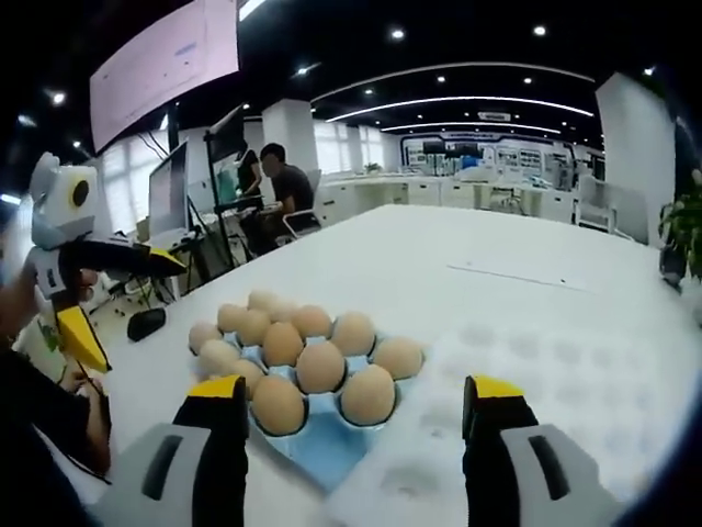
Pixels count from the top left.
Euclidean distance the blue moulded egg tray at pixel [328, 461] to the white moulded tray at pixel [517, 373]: 16.5 centimeters
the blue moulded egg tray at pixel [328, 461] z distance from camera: 11.0 centimeters
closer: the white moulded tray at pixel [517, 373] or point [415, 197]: The white moulded tray at pixel [517, 373]
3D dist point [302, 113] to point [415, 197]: 307.3 centimeters
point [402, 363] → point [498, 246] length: 45.5 centimeters
